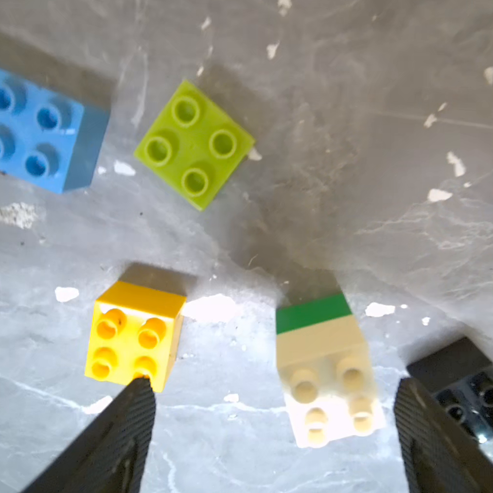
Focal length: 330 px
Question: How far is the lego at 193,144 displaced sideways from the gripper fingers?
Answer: left 2.8 cm

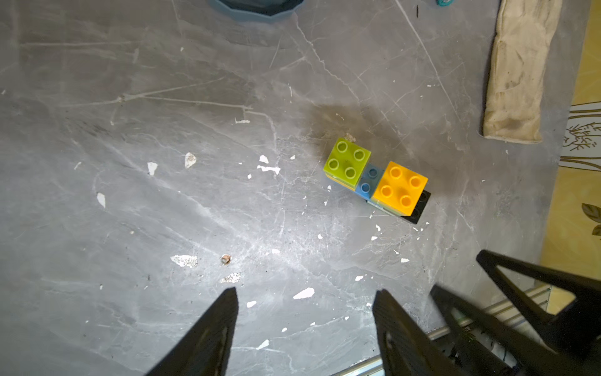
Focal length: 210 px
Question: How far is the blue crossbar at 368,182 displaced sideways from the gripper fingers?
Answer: right 5.9 cm

